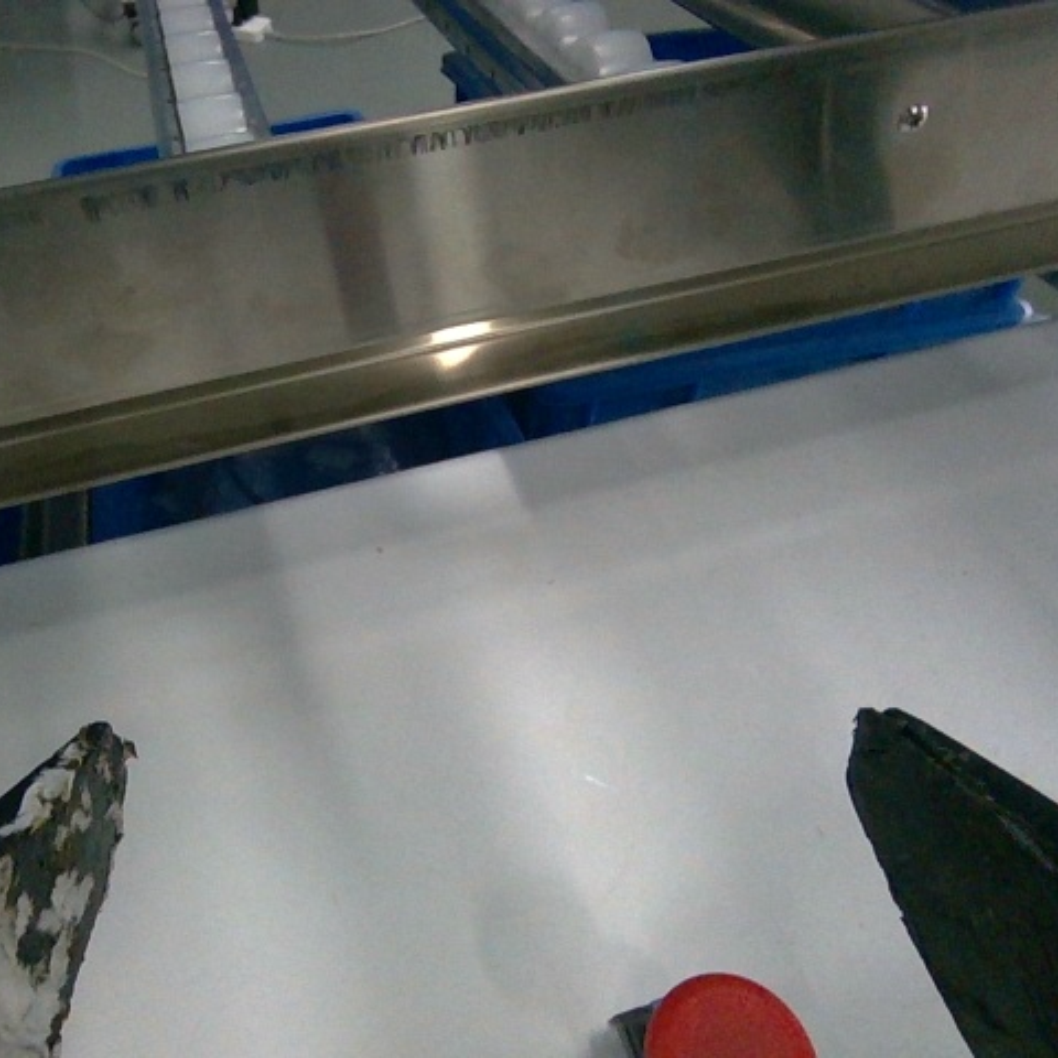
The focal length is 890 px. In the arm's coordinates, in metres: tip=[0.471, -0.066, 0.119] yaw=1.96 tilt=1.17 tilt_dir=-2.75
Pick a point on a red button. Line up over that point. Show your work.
Red button: at (728, 1019)
Where the gripper would land: (473, 1028)
Error right in the image ≈ 0.055 m
Error up in the image ≈ -0.010 m
Image right, in the arm's axes = (cos(yaw), sin(yaw)) = (cos(1.96), sin(1.96)) = (-0.379, 0.925)
Image up, in the arm's axes = (-sin(yaw), cos(yaw)) = (-0.925, -0.379)
Move = error right × image right + error up × image up = 0.055 × (-0.379, 0.925) + (-0.010) × (-0.925, -0.379) = (-0.012, 0.055) m
Goal = tip + move = (0.471, -0.066) + (-0.012, 0.055) = (0.459, -0.011) m
Length of the move = √((-0.012)² + 0.055²) = 0.056 m
Lined up to begin with (within 0.02 m)? 0.056 ≥ 0.02, so no
